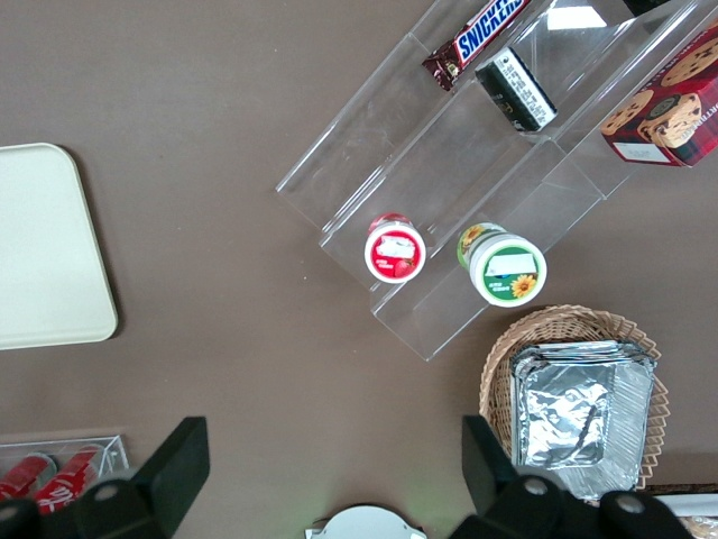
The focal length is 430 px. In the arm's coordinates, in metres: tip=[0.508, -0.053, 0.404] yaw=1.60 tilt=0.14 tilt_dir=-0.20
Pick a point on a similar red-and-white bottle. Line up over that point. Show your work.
Similar red-and-white bottle: pixel (393, 250)
Spot straight below the gripper: (362, 260)
Error right in the picture ≈ 0.028 m
Error up in the picture ≈ 0.008 m
Picture right, in the arm's axes = (cos(yaw), sin(yaw)) = (cos(1.60), sin(1.60)) = (-0.029, 1.000)
Picture up, in the arm's axes = (-sin(yaw), cos(yaw)) = (-1.000, -0.029)
Move = error right × picture right + error up × picture up = 0.028 × (-0.029, 1.000) + 0.008 × (-1.000, -0.029) = (-0.009, 0.028) m
Target = tip + move = (0.508, -0.053) + (-0.009, 0.028) = (0.499, -0.025) m
Distance to move = √((-0.009)² + 0.028²) = 0.029 m
Lined up to begin with (within 0.02 m)? 0.029 ≥ 0.02, so no
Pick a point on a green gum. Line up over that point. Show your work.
Green gum: pixel (506, 266)
Spot straight below the gripper: (362, 260)
Error right in the picture ≈ 0.110 m
Error up in the picture ≈ 0.008 m
Picture right, in the arm's axes = (cos(yaw), sin(yaw)) = (cos(1.60), sin(1.60)) = (-0.029, 1.000)
Picture up, in the arm's axes = (-sin(yaw), cos(yaw)) = (-1.000, -0.029)
Move = error right × picture right + error up × picture up = 0.110 × (-0.029, 1.000) + 0.008 × (-1.000, -0.029) = (-0.011, 0.110) m
Target = tip + move = (0.508, -0.053) + (-0.011, 0.110) = (0.497, 0.057) m
Distance to move = √((-0.011)² + 0.110²) = 0.111 m
Lined up to begin with (within 0.02 m)? 0.111 ≥ 0.02, so no
